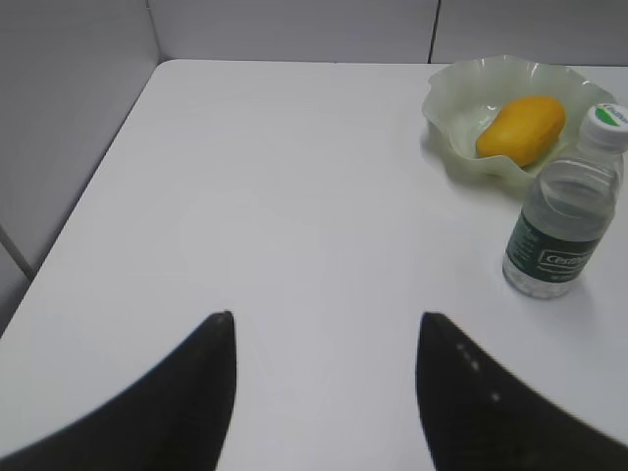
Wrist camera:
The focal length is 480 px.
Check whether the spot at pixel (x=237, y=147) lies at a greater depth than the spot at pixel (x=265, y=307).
Yes.
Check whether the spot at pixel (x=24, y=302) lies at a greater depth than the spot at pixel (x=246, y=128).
No.
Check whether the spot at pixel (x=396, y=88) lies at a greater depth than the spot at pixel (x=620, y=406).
Yes.
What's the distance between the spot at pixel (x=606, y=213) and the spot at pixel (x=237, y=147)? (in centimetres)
~37.5 centimeters.
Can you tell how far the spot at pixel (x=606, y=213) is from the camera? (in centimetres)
~34.1 centimeters.
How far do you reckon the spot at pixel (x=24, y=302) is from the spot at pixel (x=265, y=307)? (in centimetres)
~20.5 centimeters.
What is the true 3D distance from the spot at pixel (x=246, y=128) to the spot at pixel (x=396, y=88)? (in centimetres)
~21.1 centimeters.
